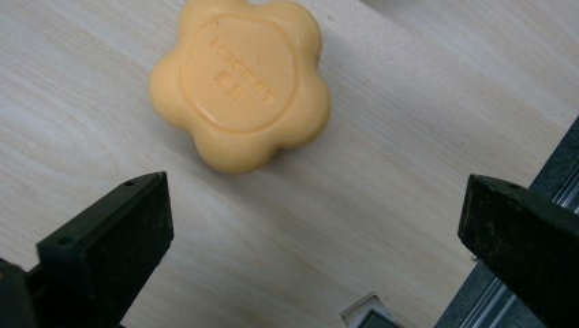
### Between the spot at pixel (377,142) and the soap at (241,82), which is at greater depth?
spot at pixel (377,142)

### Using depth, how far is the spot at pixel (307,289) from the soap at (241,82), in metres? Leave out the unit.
0.102

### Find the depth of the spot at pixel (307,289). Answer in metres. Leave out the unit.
0.144

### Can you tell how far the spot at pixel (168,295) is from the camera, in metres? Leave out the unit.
0.141

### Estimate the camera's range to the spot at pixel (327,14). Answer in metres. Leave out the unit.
0.132

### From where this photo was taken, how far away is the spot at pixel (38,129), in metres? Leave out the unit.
0.132

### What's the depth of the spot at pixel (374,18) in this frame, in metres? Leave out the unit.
0.133

